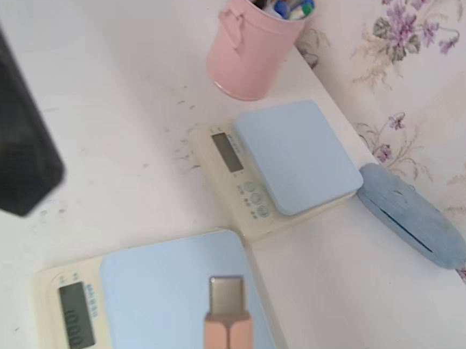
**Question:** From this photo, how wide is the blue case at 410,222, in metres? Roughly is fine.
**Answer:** approx. 0.06 m

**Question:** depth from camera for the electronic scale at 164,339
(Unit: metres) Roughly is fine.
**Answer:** approx. 0.27 m

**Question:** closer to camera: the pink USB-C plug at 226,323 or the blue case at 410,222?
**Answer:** the pink USB-C plug

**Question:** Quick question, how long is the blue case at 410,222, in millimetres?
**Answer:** approx. 157 mm

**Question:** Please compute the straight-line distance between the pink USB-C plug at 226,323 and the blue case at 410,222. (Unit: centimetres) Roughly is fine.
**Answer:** approx. 41 cm

